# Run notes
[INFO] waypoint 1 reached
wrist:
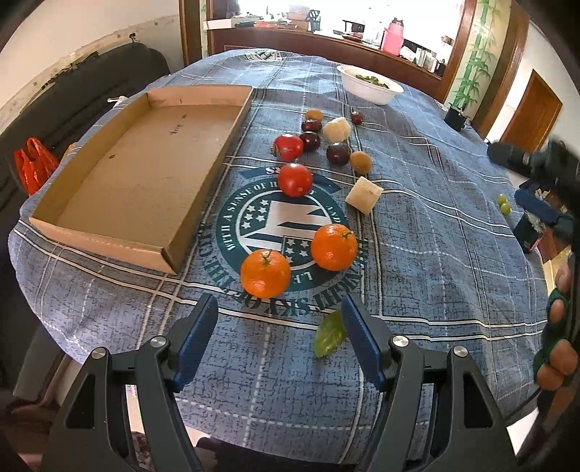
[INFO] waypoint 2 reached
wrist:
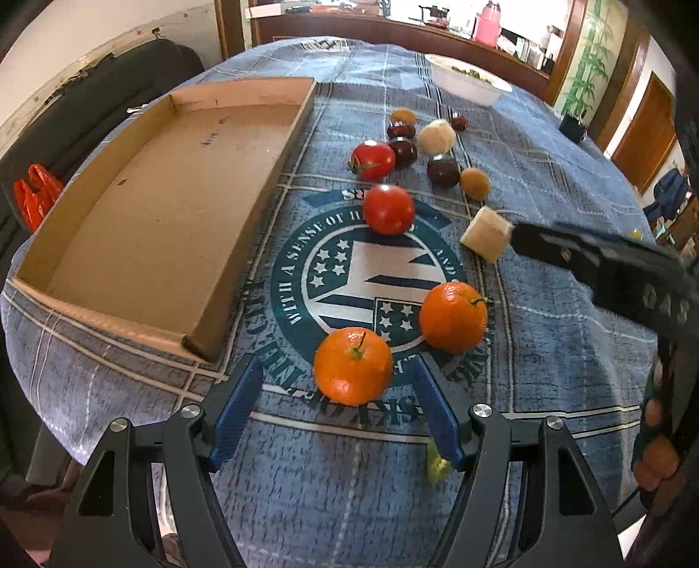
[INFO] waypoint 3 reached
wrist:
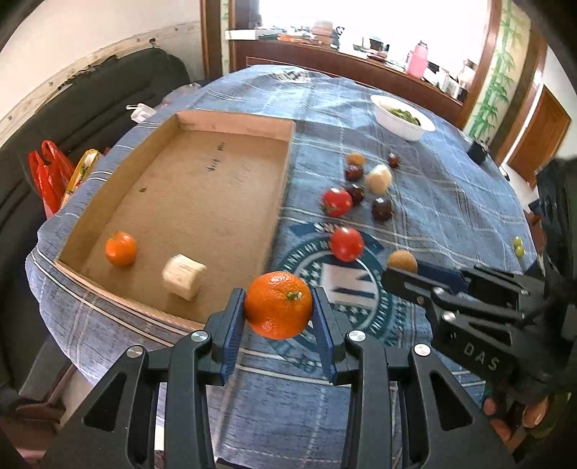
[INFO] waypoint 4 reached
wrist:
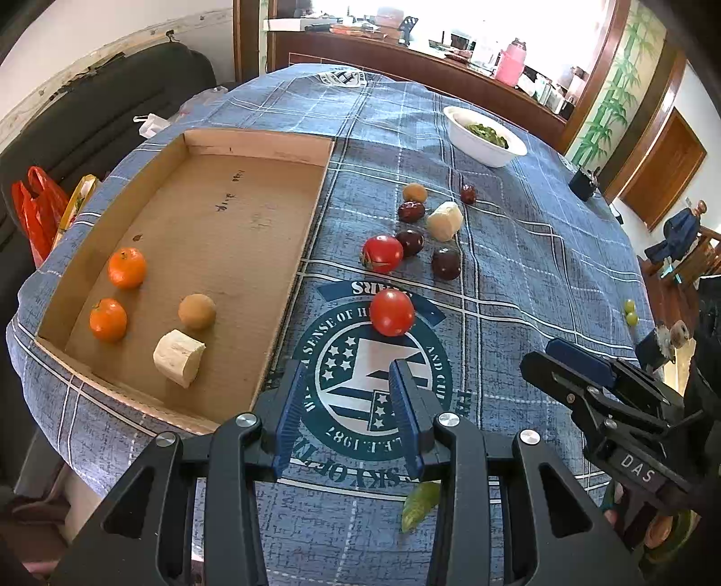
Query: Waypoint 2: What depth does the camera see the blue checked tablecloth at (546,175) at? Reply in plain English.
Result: The camera sees the blue checked tablecloth at (546,175) at a depth of 9.2 inches.
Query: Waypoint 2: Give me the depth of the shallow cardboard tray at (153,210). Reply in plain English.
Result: Seen from the camera, the shallow cardboard tray at (153,210) lies at a depth of 6.7 inches.
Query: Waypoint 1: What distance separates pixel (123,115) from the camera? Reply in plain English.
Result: The estimated depth of pixel (123,115) from the camera is 10.0 inches.
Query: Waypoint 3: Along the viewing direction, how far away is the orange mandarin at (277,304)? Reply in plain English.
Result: The orange mandarin at (277,304) is at a depth of 4.0 inches.
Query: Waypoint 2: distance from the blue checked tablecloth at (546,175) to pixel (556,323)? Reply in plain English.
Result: The direct distance between the blue checked tablecloth at (546,175) and pixel (556,323) works out to 8.4 inches.
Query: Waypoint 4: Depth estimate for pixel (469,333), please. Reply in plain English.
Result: Measured from the camera, pixel (469,333) is 8.5 inches away.
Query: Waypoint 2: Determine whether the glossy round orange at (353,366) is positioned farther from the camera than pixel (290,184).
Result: Nope.
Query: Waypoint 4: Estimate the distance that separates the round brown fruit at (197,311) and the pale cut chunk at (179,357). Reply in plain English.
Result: Straight-line distance, the round brown fruit at (197,311) to the pale cut chunk at (179,357): 1.5 inches.
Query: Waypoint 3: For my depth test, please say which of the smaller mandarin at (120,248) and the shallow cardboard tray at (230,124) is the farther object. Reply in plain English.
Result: Between the shallow cardboard tray at (230,124) and the smaller mandarin at (120,248), the one that lies farther from the camera is the shallow cardboard tray.
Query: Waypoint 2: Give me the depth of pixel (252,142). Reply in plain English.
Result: From where the picture was taken, pixel (252,142) is about 8.5 inches away.
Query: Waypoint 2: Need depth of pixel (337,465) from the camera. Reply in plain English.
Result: Pixel (337,465) has a depth from the camera of 4.0 inches.
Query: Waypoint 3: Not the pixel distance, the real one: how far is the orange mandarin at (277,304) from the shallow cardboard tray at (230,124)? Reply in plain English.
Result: The vector from the orange mandarin at (277,304) to the shallow cardboard tray at (230,124) has a length of 12.4 inches.
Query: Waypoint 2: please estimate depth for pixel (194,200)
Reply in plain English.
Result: The estimated depth of pixel (194,200) from the camera is 6.9 inches.
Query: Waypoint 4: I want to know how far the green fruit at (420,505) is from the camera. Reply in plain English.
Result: Looking through the camera, the green fruit at (420,505) is about 5.4 inches away.
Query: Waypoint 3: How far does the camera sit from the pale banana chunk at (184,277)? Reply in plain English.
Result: The image puts the pale banana chunk at (184,277) at a depth of 6.3 inches.
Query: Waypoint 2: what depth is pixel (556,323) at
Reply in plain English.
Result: From where the picture was taken, pixel (556,323) is about 5.5 inches away.
